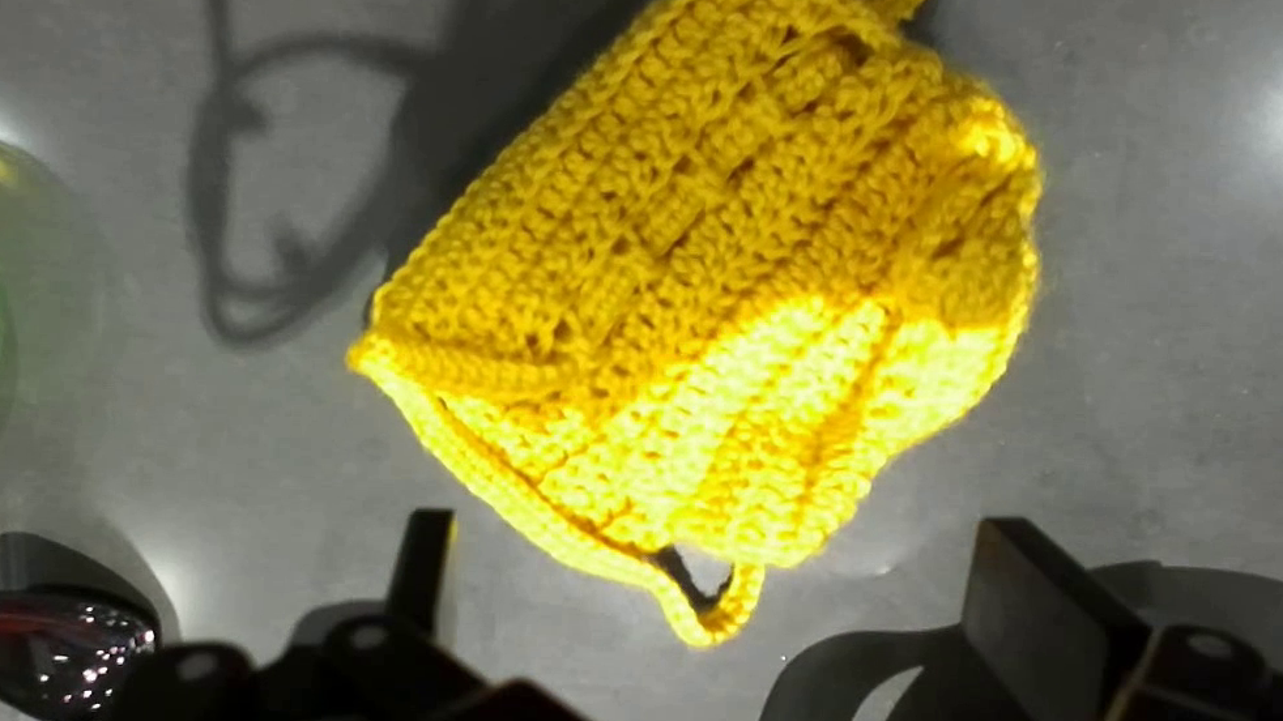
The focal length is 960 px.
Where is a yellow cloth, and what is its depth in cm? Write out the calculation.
Pixel: (706, 302)
Opposite edges: (500, 512), (948, 72)
Size in the image = √((948 − 500)² + (512 − 72)²) = 628 px
Real size ≈ 16.7 cm
Distance from the camera = focal length × real size ÷ size in the image = 960 × 16.7 ÷ 628 = 25.5 cm
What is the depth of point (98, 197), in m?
0.323
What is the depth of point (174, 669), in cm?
10.5
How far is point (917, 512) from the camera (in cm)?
32.1
